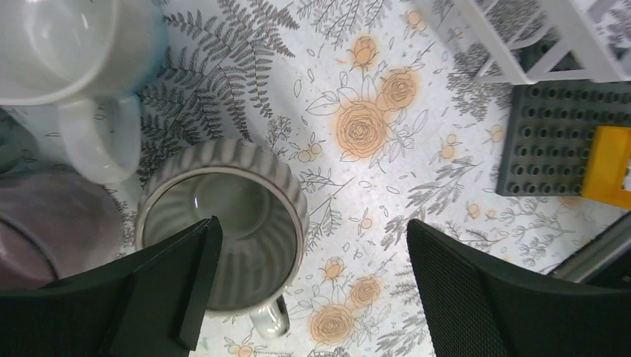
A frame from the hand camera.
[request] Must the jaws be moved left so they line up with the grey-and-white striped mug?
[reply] yes
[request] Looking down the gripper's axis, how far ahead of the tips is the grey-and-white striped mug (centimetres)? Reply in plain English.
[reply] Ignoring sideways offset, the grey-and-white striped mug is ahead of the fingertips along the gripper's axis by 6.2 cm.
